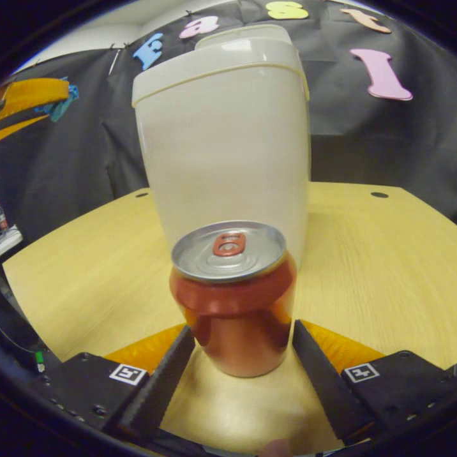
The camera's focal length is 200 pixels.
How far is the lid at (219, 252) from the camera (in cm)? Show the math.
Physical size ≈ 5.6 cm
Endpoints: (172, 258), (285, 244)
Size in the image = sqrt((285 - 172)^2 + (258 - 244)^2) = 114 px
Depth = focal length * physical size / size in the image = 200 * 5.6 / 114 = 9.8 cm
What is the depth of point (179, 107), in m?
0.154
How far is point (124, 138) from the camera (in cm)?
81.6
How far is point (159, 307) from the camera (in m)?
0.198
